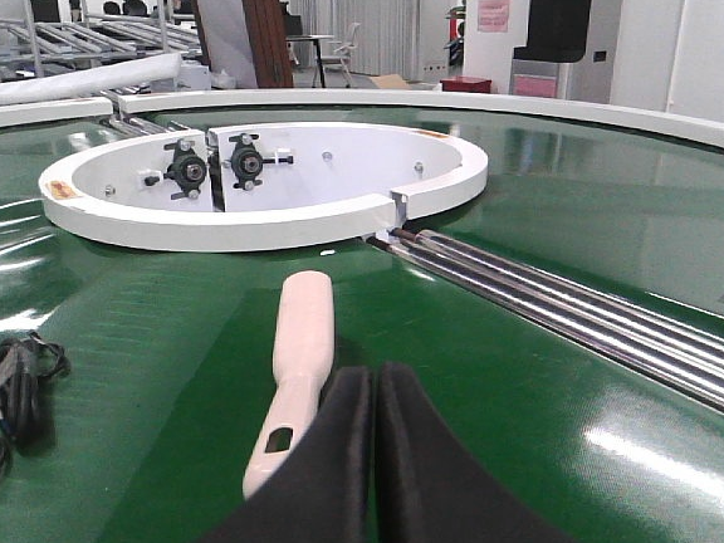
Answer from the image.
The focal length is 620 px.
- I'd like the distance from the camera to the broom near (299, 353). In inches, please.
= 15
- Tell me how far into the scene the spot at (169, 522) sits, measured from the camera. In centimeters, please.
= 33
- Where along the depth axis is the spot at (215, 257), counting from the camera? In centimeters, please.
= 66
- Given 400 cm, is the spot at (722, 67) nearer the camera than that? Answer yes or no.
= yes
